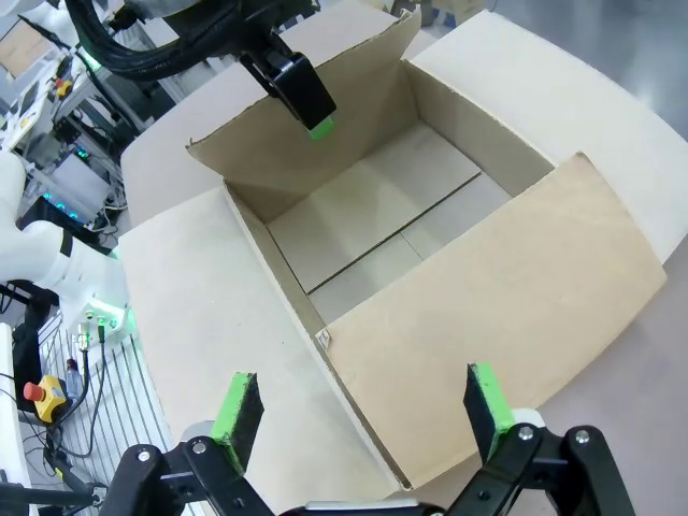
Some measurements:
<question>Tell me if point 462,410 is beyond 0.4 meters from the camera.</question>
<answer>no</answer>
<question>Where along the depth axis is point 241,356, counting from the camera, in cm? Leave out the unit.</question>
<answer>29.0</answer>
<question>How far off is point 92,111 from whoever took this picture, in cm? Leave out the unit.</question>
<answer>164.8</answer>
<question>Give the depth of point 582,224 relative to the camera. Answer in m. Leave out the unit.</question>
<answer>0.232</answer>
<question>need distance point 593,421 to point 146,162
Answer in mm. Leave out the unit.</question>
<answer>769</answer>
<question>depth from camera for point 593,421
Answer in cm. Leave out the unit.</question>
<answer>28.1</answer>
